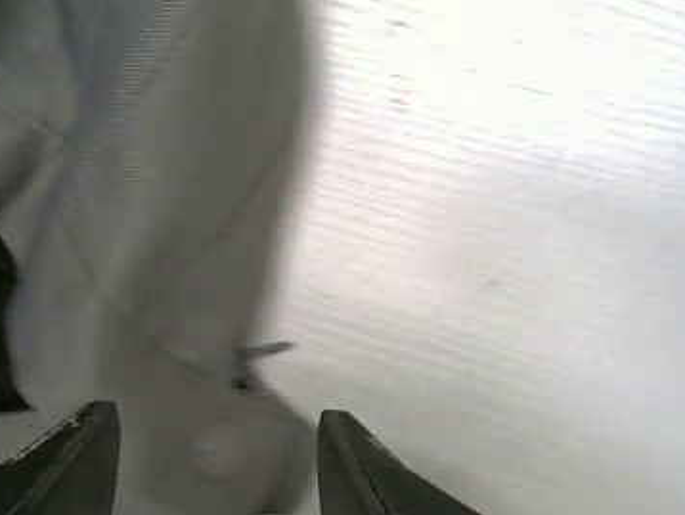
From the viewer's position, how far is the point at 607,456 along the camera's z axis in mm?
214

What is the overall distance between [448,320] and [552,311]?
0.092 feet

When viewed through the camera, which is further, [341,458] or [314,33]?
[314,33]

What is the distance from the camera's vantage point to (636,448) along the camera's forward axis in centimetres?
21.3

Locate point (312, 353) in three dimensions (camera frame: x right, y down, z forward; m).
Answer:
(-0.009, 0.029, 0.229)

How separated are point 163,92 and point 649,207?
0.447ft

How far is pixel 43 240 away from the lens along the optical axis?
0.23 m

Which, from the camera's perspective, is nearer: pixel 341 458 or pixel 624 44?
pixel 341 458

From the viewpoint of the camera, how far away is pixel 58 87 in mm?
230

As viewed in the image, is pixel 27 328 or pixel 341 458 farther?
pixel 27 328

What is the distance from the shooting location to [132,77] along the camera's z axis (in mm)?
216

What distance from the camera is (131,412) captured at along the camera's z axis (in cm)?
23.1

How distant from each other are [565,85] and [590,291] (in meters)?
0.06

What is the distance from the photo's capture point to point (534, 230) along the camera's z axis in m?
0.22

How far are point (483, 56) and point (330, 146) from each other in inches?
1.90

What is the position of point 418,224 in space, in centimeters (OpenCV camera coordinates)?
(2.1, -0.9, 22.3)

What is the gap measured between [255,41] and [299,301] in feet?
0.25

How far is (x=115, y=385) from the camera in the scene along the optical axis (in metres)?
0.23

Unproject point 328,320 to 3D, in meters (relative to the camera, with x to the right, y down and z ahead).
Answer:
(-0.005, 0.019, 0.228)

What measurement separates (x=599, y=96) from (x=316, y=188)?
80 millimetres

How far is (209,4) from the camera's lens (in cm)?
21.1
